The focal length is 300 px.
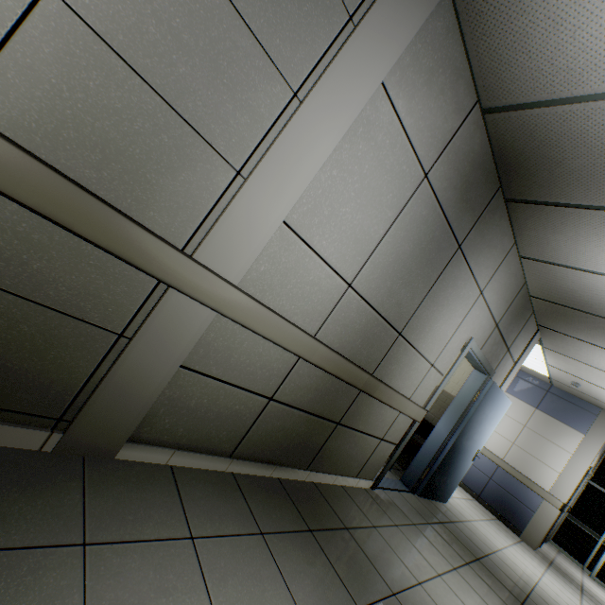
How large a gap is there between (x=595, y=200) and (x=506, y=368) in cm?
330

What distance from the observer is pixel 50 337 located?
1303 mm

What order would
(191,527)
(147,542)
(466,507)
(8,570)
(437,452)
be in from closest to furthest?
(8,570) < (147,542) < (191,527) < (437,452) < (466,507)

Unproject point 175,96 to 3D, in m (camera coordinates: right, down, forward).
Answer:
(-0.52, -0.85, 1.25)

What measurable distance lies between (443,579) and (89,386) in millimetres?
3370

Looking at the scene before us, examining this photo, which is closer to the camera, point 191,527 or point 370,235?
point 191,527

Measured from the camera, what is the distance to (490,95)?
2.17m

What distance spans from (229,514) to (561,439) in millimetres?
8132

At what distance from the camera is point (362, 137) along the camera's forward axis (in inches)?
71.9

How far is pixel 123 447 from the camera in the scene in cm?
166

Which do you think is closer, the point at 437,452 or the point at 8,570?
the point at 8,570

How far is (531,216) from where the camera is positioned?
2936 mm

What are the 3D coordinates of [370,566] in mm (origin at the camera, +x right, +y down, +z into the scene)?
(496, 1938, 2219)

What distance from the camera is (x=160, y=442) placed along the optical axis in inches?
70.9

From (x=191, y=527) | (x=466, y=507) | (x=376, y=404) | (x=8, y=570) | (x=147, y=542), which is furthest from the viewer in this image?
(x=466, y=507)

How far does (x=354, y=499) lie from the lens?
120 inches

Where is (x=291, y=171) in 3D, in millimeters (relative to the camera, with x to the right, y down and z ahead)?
(-58, -701, 1620)

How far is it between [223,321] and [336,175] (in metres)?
1.10

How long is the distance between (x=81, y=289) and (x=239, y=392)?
1094mm

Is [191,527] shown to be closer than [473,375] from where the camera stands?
Yes

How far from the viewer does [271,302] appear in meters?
1.89

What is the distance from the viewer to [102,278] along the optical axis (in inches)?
52.4

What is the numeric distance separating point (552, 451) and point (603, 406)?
141 centimetres
